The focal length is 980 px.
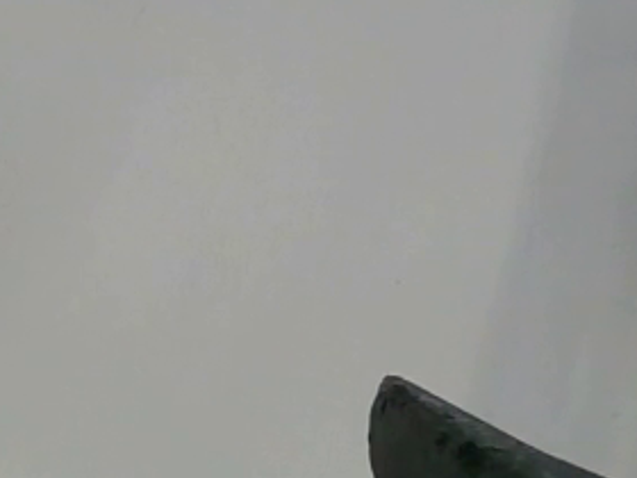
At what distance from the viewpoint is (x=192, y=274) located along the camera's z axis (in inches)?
16.78

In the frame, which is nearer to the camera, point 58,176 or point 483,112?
point 58,176

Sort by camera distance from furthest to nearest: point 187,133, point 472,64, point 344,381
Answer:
point 472,64, point 344,381, point 187,133

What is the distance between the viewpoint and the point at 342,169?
50.5 cm

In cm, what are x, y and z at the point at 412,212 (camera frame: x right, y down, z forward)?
(4.6, -1.4, 54.4)

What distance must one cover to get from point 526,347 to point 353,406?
0.15 m

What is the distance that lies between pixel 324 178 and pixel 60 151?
154 millimetres

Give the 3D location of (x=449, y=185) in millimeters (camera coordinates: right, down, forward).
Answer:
(67, -29, 569)

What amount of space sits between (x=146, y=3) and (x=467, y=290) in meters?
0.25

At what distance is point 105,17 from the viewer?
404 millimetres

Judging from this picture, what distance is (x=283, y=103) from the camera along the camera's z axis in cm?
47.8

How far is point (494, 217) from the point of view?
1.964ft

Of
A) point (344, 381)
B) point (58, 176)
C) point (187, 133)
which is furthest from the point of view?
point (344, 381)

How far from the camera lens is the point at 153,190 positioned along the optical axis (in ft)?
1.36

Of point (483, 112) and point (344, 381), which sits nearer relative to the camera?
point (344, 381)

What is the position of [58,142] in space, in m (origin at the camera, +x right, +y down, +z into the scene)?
(-0.104, -0.039, 0.381)

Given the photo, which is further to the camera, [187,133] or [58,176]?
[187,133]

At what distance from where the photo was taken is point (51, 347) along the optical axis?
1.213ft

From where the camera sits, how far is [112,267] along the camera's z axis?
1.295 feet

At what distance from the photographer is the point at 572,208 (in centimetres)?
66.3

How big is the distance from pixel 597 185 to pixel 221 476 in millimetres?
364

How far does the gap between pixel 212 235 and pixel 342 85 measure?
12.0 cm

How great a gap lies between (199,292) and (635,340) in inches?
14.95
